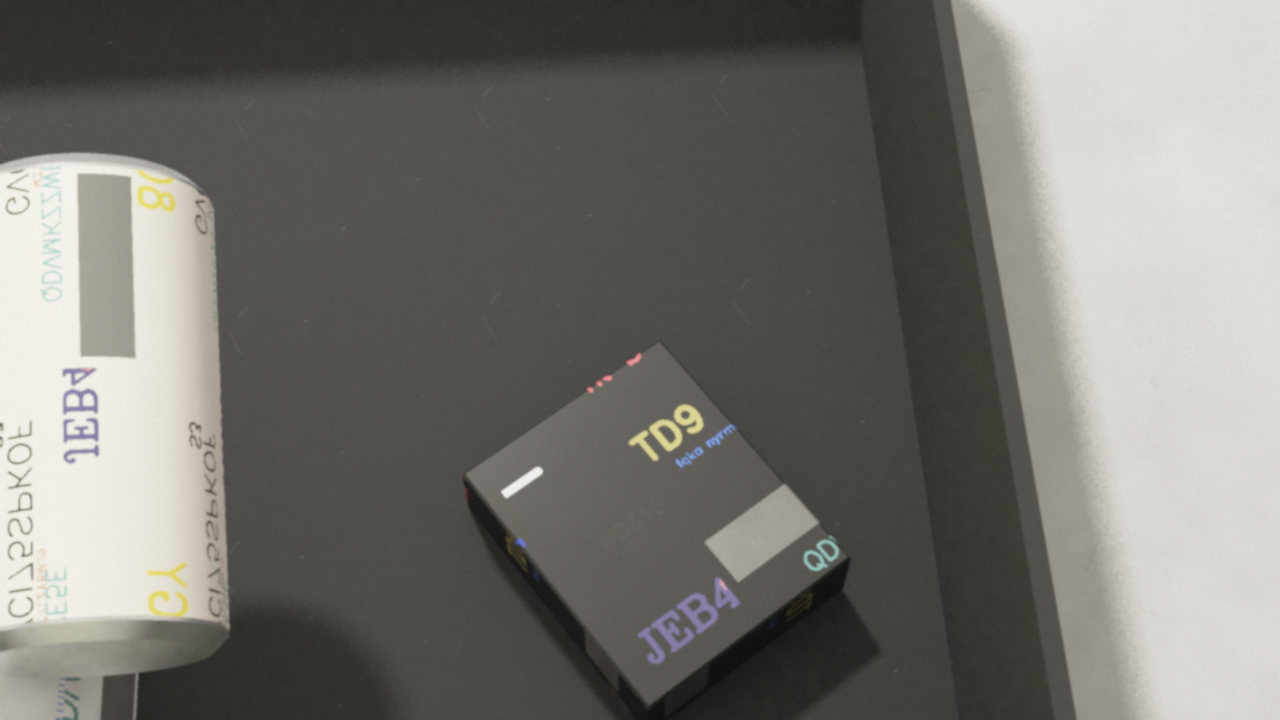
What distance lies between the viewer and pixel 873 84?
0.658m

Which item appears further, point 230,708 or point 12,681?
point 230,708

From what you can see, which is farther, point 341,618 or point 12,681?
point 341,618

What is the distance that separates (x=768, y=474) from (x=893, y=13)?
15.4 cm

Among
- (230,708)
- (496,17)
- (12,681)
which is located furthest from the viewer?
(496,17)

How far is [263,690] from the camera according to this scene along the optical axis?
22.56 inches

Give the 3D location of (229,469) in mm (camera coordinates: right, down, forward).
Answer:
(-129, 34, 606)

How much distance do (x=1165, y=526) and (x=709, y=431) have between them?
147 millimetres

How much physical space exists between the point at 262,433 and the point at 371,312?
54 mm

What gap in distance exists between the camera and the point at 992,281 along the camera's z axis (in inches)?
19.81

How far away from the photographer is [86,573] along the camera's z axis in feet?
1.462

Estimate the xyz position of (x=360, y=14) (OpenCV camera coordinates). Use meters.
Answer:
(-0.100, -0.124, 0.688)

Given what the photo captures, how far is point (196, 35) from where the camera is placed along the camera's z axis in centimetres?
68.4

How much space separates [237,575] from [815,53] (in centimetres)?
27.0

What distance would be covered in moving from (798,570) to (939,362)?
0.074 meters

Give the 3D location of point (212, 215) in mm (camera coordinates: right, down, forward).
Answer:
(-113, -38, 507)

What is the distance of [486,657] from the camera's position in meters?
0.578

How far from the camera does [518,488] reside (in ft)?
1.883

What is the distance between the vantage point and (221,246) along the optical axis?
25.34 inches

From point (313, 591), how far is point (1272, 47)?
0.385 m

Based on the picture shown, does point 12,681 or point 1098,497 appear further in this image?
point 1098,497

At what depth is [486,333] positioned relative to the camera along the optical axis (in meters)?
0.629

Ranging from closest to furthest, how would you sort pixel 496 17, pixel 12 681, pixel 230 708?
1. pixel 12 681
2. pixel 230 708
3. pixel 496 17
